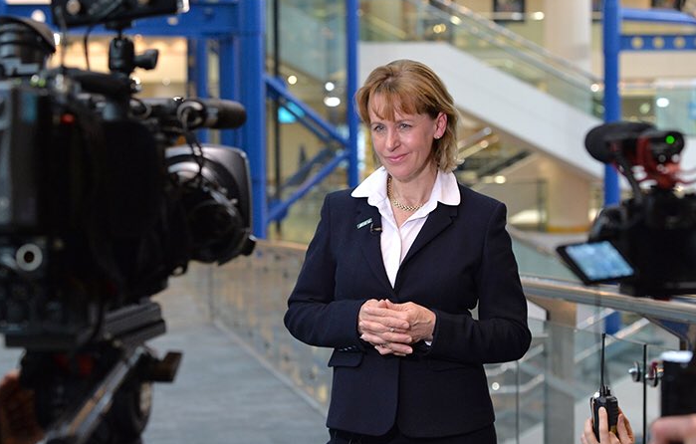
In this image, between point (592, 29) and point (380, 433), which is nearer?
point (380, 433)

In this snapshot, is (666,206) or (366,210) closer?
(666,206)

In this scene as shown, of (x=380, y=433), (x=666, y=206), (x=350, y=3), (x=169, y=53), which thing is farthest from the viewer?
(x=169, y=53)

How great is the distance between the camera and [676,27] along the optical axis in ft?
75.9

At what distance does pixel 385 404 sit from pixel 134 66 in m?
1.09

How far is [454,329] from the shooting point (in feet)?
7.91

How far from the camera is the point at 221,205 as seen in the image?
160 centimetres

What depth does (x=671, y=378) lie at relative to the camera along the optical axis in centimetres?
129

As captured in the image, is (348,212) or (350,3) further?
(350,3)

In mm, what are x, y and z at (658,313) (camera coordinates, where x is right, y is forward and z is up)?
(867, 3276, -254)

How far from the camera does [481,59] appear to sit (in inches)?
642

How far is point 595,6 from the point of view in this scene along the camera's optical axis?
27.6 meters

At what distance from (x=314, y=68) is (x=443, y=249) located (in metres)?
10.8

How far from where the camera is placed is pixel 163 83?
16860 millimetres

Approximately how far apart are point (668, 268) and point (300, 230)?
1212 centimetres

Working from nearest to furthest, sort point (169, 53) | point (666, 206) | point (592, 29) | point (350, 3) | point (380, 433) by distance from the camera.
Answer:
point (666, 206) → point (380, 433) → point (350, 3) → point (169, 53) → point (592, 29)

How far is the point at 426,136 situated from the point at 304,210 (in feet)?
35.7

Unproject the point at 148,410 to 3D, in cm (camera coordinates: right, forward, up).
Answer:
(-24, 144, -23)

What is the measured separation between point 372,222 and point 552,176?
1571 centimetres

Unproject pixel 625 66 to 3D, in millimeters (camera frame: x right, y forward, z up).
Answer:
(5572, 23465, 3125)

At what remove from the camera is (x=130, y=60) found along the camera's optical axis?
63.2 inches

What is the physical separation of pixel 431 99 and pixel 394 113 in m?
0.09

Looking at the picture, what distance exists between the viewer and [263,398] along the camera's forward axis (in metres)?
4.21
